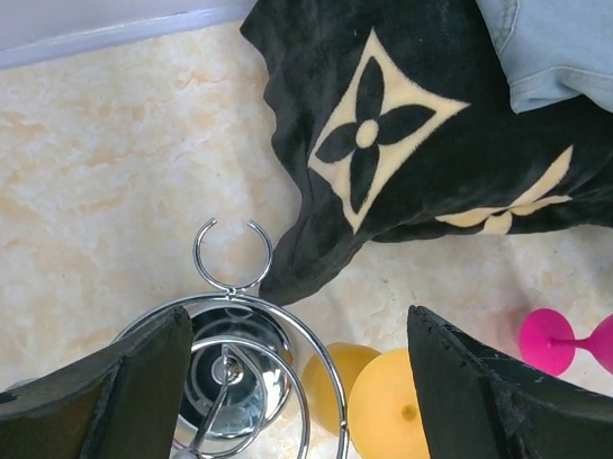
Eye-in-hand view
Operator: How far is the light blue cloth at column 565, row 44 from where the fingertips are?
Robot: 31.7 cm
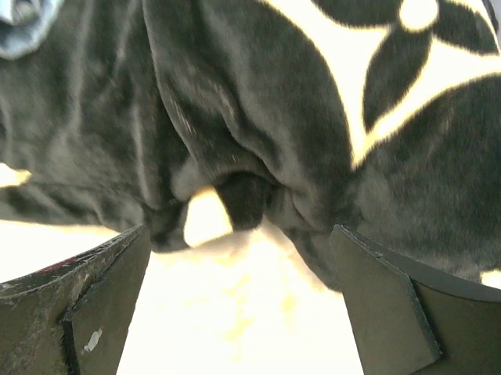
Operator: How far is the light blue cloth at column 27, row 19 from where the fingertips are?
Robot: 17.7 cm
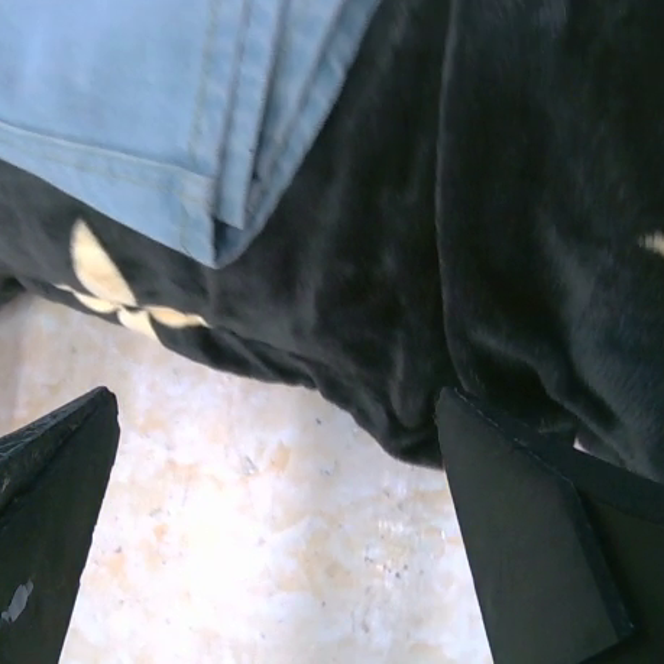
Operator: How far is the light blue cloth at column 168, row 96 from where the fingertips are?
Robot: 12.0 cm
